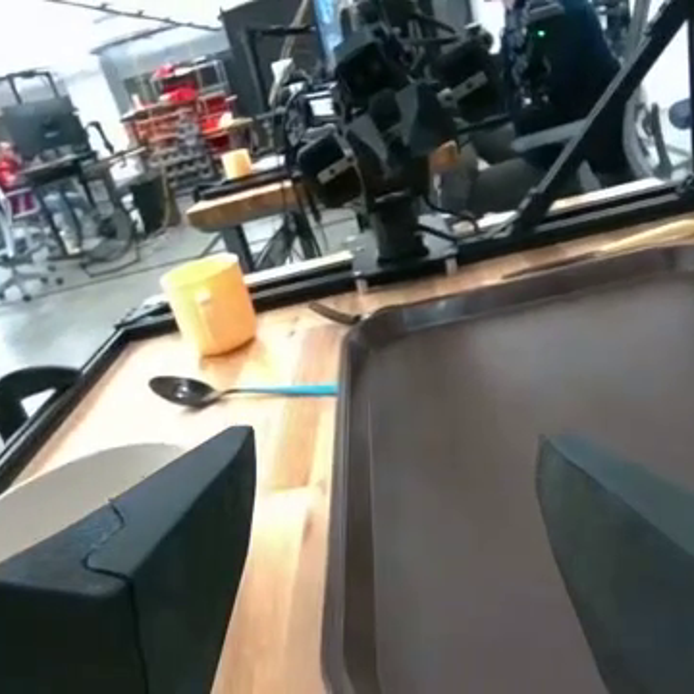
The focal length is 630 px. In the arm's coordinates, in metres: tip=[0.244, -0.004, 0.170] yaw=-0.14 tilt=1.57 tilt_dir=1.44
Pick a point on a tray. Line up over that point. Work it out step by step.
Tray: at (596, 388)
Going straight down, the gripper lands: below the picture
Error right in the picture ≈ 0.124 m
Error up in the picture ≈ 0.303 m
Picture right, in the arm's axes = (cos(yaw), sin(yaw)) = (cos(-0.14), sin(-0.14)) = (0.990, -0.140)
Picture up, in the arm's axes = (-sin(yaw), cos(yaw)) = (0.140, 0.990)
Move = error right × picture right + error up × picture up = 0.124 × (0.990, -0.140) + 0.303 × (0.140, 0.990) = (0.165, 0.283) m
Goal = tip + move = (0.244, -0.004) + (0.165, 0.283) = (0.409, 0.279) m
Distance to move = √(0.165² + 0.283²) = 0.328 m
Lined up before moving (within 0.02 m)? 0.328 ≥ 0.02, so no
